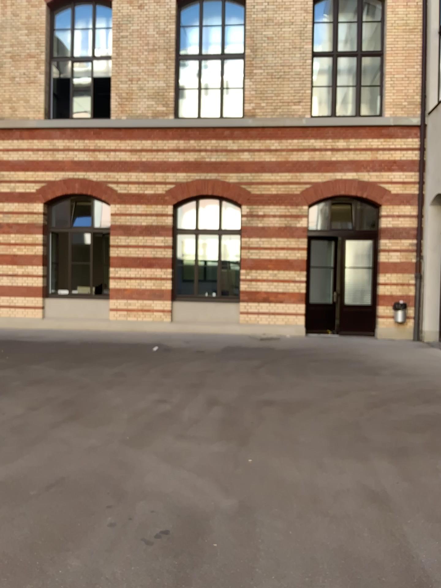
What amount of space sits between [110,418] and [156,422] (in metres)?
0.49

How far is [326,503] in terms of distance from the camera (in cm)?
308

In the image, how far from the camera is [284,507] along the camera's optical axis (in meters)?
3.02

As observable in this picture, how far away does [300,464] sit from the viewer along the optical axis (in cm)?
373

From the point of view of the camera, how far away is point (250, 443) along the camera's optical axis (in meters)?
4.20

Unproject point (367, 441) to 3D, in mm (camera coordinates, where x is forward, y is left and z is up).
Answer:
(4254, -1260, -1283)

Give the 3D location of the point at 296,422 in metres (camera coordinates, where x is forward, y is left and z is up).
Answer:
(4.76, -0.72, -1.26)

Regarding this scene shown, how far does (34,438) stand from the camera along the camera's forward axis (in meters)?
4.34

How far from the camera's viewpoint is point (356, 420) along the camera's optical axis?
15.8 ft

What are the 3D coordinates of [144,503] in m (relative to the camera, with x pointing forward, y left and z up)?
(3.07, 0.48, -1.31)

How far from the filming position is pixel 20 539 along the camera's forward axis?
2.61 m

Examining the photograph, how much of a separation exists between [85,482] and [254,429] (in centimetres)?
172

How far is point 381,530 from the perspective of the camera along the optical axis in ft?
9.02

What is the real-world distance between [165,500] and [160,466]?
591 mm

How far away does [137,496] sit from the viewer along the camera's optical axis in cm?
316
